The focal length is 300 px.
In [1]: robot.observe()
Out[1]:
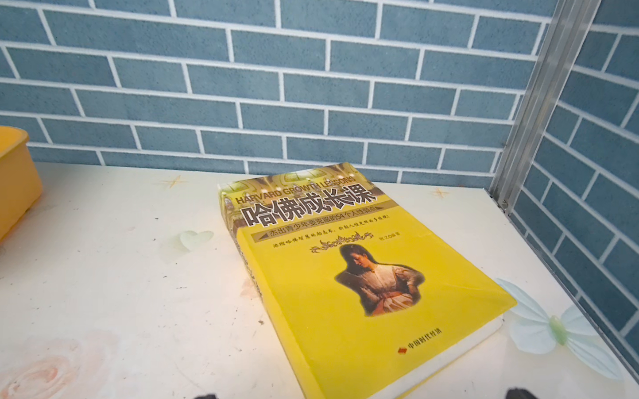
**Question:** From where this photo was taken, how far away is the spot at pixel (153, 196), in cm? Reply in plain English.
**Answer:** The distance between the camera and the spot at pixel (153, 196) comes out to 41.7 centimeters.

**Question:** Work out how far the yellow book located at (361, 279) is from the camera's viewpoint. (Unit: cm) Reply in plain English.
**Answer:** In camera coordinates, the yellow book located at (361, 279) has a depth of 23.6 centimeters.

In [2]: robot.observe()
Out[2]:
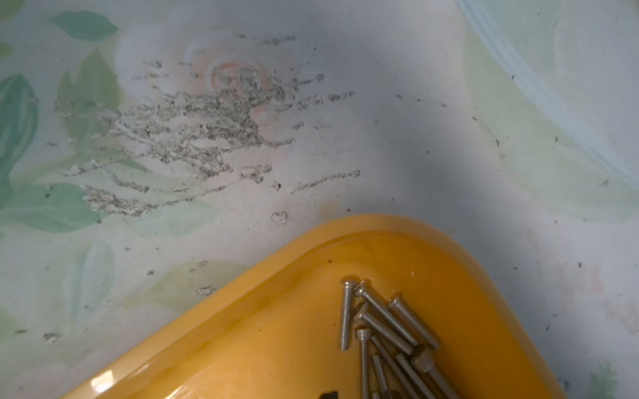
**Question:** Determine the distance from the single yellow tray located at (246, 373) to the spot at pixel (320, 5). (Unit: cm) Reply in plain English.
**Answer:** The distance of the single yellow tray located at (246, 373) from the spot at pixel (320, 5) is about 20.3 centimeters.

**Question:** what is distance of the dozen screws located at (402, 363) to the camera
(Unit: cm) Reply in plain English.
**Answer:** Measured from the camera, the dozen screws located at (402, 363) are 14.5 centimeters away.

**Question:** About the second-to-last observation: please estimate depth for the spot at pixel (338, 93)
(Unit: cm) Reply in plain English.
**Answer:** The depth of the spot at pixel (338, 93) is 43.9 centimeters.

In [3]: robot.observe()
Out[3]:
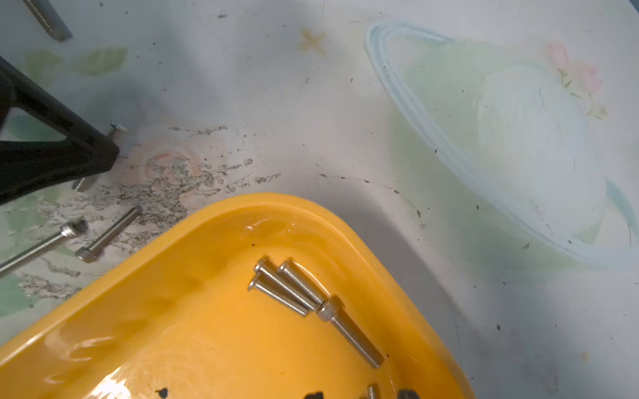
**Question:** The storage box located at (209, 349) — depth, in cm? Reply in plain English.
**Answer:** The camera is separated from the storage box located at (209, 349) by 17.0 centimeters.

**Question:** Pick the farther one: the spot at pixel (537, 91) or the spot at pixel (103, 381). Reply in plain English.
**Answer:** When the spot at pixel (537, 91) and the spot at pixel (103, 381) are compared by camera distance, the farther is the spot at pixel (537, 91).

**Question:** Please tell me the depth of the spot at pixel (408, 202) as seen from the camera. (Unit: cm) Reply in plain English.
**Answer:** In camera coordinates, the spot at pixel (408, 202) has a depth of 21.3 centimeters.

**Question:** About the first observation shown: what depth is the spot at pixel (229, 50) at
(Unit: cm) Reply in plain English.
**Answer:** The estimated depth of the spot at pixel (229, 50) from the camera is 43.2 centimeters.

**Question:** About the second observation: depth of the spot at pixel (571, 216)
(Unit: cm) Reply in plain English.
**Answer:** From where the picture was taken, the spot at pixel (571, 216) is about 18.6 centimeters away.

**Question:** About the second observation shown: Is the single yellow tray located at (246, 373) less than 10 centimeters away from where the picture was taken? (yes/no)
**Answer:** no

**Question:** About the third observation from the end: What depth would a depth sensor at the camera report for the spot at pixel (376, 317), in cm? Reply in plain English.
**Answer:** The spot at pixel (376, 317) appears at a camera distance of 20.4 centimeters.

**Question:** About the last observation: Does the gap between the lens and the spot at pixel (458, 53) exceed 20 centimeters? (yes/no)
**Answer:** yes

